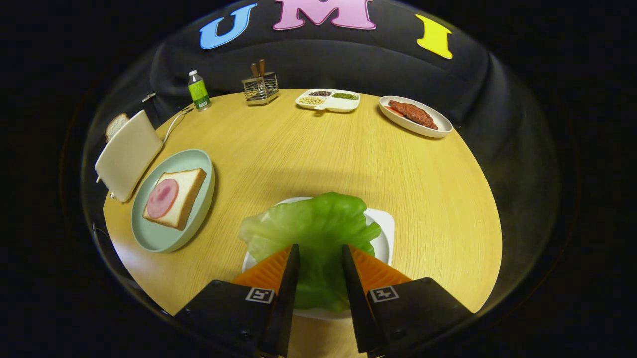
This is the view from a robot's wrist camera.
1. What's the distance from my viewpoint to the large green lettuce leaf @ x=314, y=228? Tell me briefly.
In this image, the depth of the large green lettuce leaf @ x=314, y=228 is roughly 0.150 meters.
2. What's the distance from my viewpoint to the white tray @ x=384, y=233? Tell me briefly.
In this image, the depth of the white tray @ x=384, y=233 is roughly 0.157 meters.
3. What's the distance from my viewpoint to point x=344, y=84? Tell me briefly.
In this image, the depth of point x=344, y=84 is roughly 0.483 meters.
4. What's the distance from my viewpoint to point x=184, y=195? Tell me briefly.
In this image, the depth of point x=184, y=195 is roughly 0.167 meters.
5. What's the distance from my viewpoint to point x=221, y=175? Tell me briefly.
In this image, the depth of point x=221, y=175 is roughly 0.221 meters.
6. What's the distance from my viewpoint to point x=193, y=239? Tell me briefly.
In this image, the depth of point x=193, y=239 is roughly 0.148 meters.
